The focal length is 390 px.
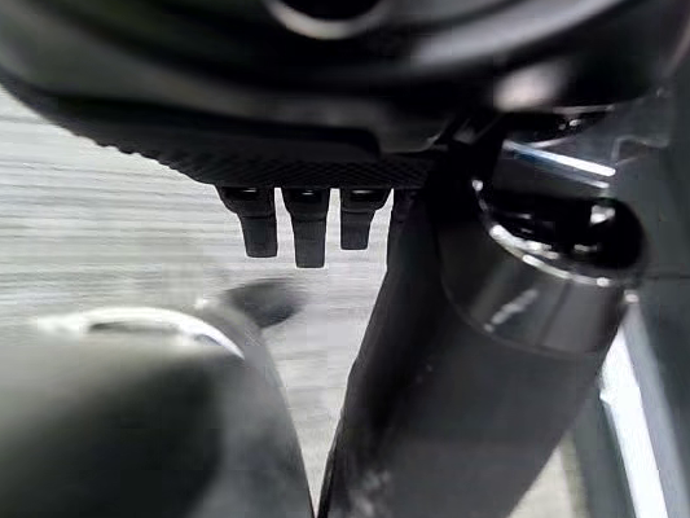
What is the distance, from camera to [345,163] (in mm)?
72

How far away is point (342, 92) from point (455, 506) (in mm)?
71

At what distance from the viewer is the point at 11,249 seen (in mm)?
507

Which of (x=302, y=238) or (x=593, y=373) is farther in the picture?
(x=302, y=238)

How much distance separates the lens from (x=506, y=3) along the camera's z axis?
0.150 ft

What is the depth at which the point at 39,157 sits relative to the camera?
53.3 centimetres

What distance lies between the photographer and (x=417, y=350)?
0.059 meters

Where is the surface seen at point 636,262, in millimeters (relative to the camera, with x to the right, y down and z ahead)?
(39, 0, 52)

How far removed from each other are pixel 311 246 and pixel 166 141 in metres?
0.106

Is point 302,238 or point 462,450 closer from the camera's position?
point 462,450

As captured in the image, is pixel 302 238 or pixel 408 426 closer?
pixel 408 426

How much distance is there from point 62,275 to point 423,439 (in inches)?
23.35

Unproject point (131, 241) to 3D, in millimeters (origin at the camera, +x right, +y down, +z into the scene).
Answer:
(-295, -24, 544)

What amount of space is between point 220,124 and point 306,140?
0.013 metres

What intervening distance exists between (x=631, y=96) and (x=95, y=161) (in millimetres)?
640

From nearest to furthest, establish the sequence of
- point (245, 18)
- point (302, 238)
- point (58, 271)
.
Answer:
1. point (245, 18)
2. point (302, 238)
3. point (58, 271)

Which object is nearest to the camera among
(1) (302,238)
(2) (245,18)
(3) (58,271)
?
(2) (245,18)

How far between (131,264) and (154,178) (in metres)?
0.129

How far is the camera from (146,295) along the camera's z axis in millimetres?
536

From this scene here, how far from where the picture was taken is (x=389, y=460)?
67mm

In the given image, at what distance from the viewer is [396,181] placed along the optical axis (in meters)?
0.075

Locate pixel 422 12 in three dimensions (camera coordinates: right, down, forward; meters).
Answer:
(0.009, -0.030, 0.047)

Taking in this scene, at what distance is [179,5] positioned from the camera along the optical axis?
0.047 meters
